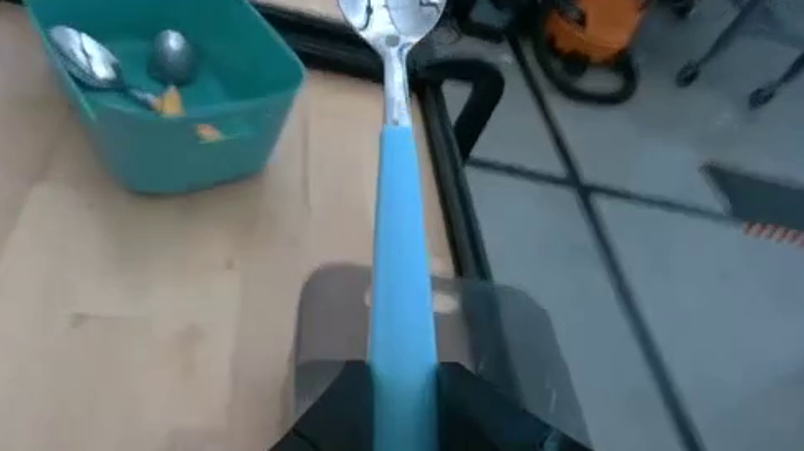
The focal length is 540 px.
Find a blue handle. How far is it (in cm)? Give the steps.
Location: (402, 344)
Opposite edges: (369, 336), (434, 335)
Span in the image = √((434 − 369)² + (336 − 335)²) = 65 px
True span ≈ 1.3 cm
Distance = focal length × true span / span in the image = 540 × 1.3 / 65 = 10.8 cm
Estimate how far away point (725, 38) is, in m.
3.101
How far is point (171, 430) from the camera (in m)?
0.284
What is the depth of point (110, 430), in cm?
27.5
